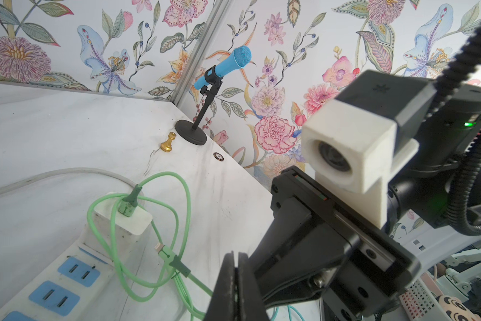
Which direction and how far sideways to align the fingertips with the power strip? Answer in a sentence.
I need to move sideways to line up with the power strip, and the move is 6.2 in left.
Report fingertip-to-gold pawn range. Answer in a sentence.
The gold pawn is located 16.5 in from the end effector's fingertips.
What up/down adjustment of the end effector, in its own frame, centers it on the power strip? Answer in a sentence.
The end-effector-frame vertical offset from the gripper line to the power strip comes out to 3.3 in down.
